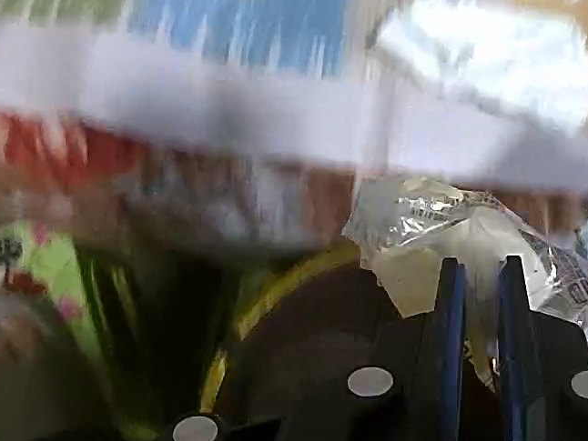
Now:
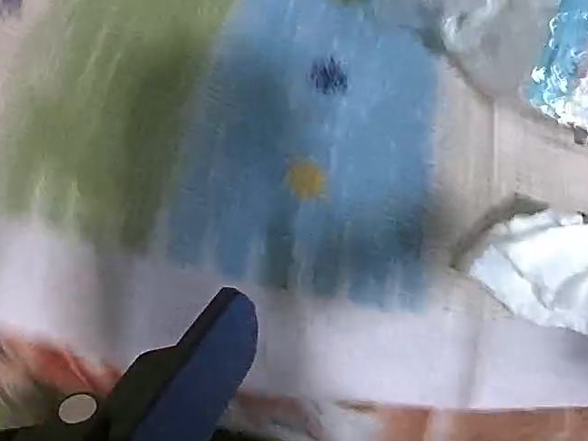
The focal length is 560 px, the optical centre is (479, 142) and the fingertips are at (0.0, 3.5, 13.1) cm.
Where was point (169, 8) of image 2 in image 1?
out of view
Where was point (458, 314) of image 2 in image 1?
[373, 85]
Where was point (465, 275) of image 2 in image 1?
[377, 48]
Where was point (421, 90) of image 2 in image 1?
out of view
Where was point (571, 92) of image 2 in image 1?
out of view
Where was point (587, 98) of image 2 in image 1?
out of view
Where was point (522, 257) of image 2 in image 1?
[426, 27]
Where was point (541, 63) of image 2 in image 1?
out of view
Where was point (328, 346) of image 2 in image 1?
[258, 105]
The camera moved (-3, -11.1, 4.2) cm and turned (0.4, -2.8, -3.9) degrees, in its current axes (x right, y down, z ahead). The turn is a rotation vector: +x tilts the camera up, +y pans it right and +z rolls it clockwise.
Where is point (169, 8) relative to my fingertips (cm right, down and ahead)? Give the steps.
Same point in image 1: out of view, so can't triangulate
Depth by eye ≈ 24.8 cm
Right of the camera ≈ -15.8 cm
Down from the camera ≈ -6.8 cm
From the fingertips = (right, down, depth) - fingertips = (-15.8, -6.8, 24.8) - (0.0, 3.5, 13.1) = (-15.8, -10.3, 11.7) cm
Between the fingers? no
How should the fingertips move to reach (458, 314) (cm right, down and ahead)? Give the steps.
Same point in image 1: (373, 85)
Lens distortion: small
With the camera's turn undone = (373, 85) rotated by (-0.4, 2.8, 3.9) degrees = (405, 83)
Disparity in y = 83 - 314 = -231 px
Pixels from centre = 83 - 142 = -59 px
Depth = (focal length × move down - pixels from centre × move ahead) / disparity = (560 × (-11.1) - (-59) × 4.2) / (-231) = (-6216 - (-247.8)) / (-231) = -5968.2 / (-231) = 25.8 cm
Right of the camera ≈ -1.0 cm
Down from the camera ≈ 8.2 cm
From the fingertips = (right, down, depth) - fingertips = (-1.0, 8.2, 25.8) - (0.0, 3.5, 13.1) = (-1.0, 4.7, 12.7) cm
Between the fingers? no
